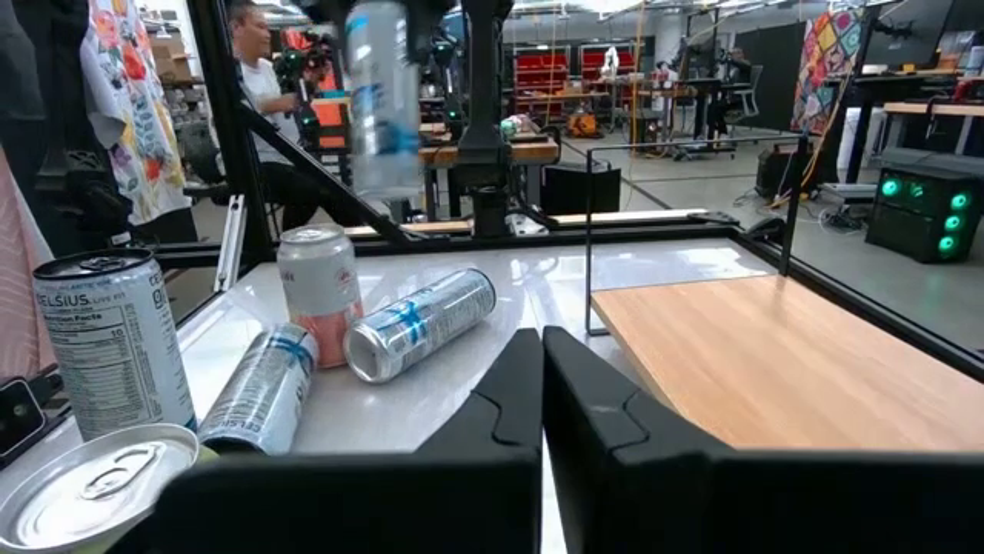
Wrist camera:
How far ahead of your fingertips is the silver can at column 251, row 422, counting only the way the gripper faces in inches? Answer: Counting only the direction the gripper points, the silver can at column 251, row 422 is ahead of the jaw tips by 6.2 in.
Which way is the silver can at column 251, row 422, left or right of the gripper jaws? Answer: With the gripper as reference, the silver can at column 251, row 422 sits to the left.
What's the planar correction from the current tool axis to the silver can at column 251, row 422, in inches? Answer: The alignment correction needed for the silver can at column 251, row 422 in the gripper's frame is 6.2 in to the left and 5.3 in down.
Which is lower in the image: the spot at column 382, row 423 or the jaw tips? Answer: The spot at column 382, row 423 is lower in the image.
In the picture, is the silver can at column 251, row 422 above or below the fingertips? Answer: In the picture, the silver can at column 251, row 422 is below the fingertips.
